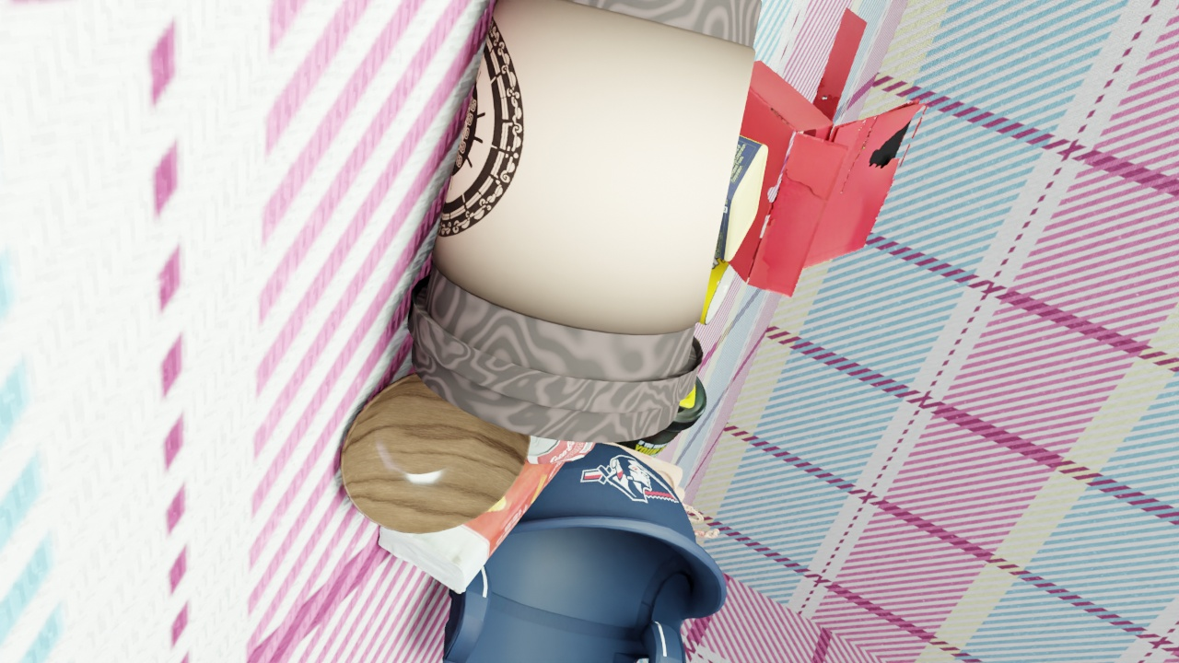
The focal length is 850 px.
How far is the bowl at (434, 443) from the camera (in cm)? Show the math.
Edge pixels: (352, 420), (499, 501)
Real size ~ 10.6 cm
Size in pixels = sqrt((499 - 352)**2 + (501 - 420)**2) = 168 px
Distance from the camera = focal length * real size / size in pixels = 850 * 10.6 / 168 = 53.6 cm
